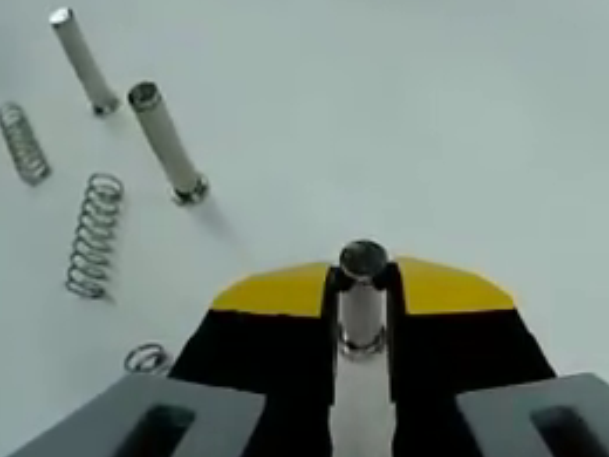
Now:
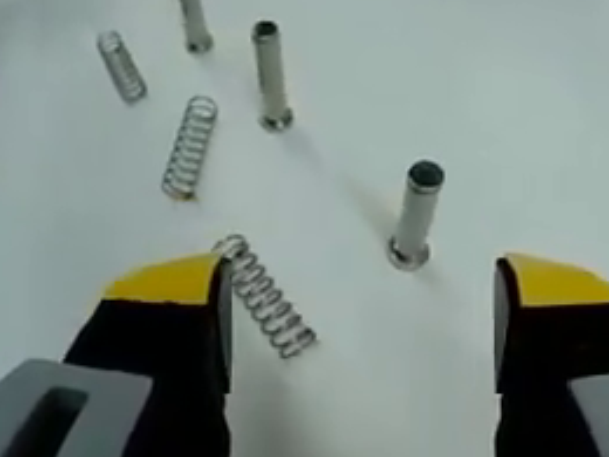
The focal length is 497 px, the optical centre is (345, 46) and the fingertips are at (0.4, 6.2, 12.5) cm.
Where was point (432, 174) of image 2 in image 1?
[368, 257]
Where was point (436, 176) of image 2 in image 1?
[373, 259]
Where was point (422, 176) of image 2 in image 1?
[356, 262]
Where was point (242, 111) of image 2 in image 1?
[153, 182]
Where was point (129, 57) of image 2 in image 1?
[30, 130]
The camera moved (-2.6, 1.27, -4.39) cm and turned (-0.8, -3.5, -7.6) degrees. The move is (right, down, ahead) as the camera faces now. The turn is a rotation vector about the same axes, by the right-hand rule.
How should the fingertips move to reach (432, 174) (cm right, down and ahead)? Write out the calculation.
Match in image 1: (368, 257)
Lens distortion: too large to triangulate
Depth ≈ 15.2 cm
Right of the camera ≈ 2.7 cm
Down from the camera ≈ 4.1 cm
From the fingertips = (right, down, depth) - fingertips = (2.7, 4.1, 15.2) - (0.4, 6.2, 12.5) = (2.3, -2.1, 2.7) cm
Between the fingers? no
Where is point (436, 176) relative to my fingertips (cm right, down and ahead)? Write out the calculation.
Match in image 1: (373, 259)
Lens distortion: too large to triangulate
Depth ≈ 15.1 cm
Right of the camera ≈ 2.9 cm
Down from the camera ≈ 4.1 cm
From the fingertips = (right, down, depth) - fingertips = (2.9, 4.1, 15.1) - (0.4, 6.2, 12.5) = (2.5, -2.1, 2.6) cm
Between the fingers? no
